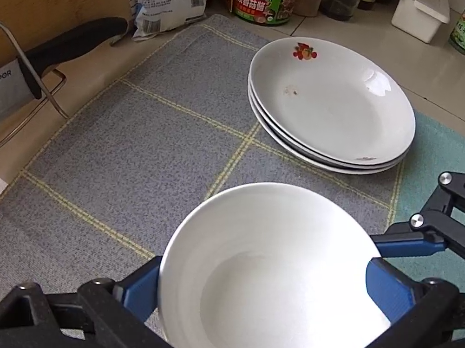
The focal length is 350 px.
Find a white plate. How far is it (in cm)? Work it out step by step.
Location: (334, 101)
Opposite edges: (254, 56), (410, 143)
Size in pixels = sqrt((410 - 254)**2 + (143 - 56)**2) = 179 px
True size ~ 18.0 cm
Depth = focal length * true size / size in pixels = 350 * 18.0 / 179 = 35.2 cm
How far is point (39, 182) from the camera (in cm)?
25.6
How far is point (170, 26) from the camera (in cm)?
40.9
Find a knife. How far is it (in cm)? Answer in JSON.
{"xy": [1, 93], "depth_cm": 21.4}
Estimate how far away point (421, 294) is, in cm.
9.9
